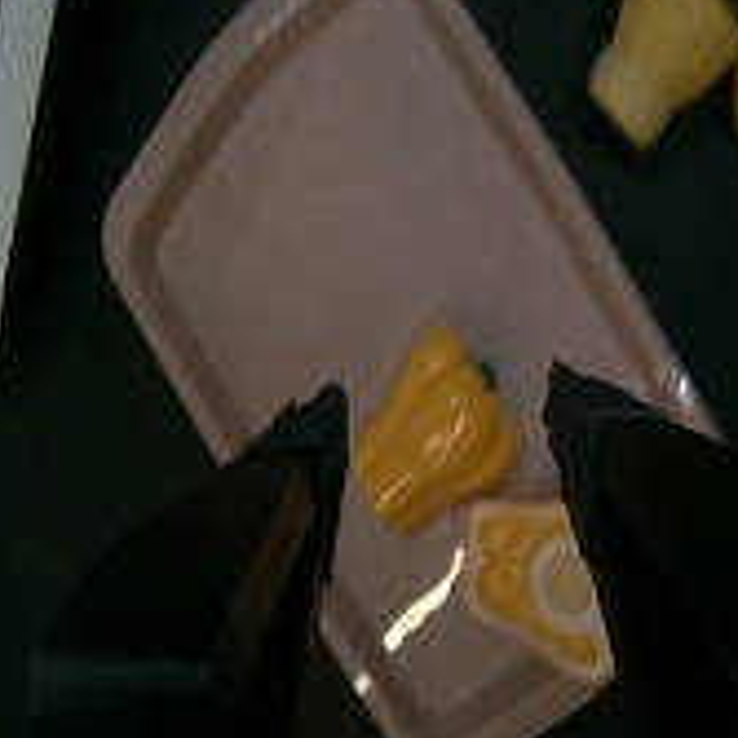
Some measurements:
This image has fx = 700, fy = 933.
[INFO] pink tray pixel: (289, 205)
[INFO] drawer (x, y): not found
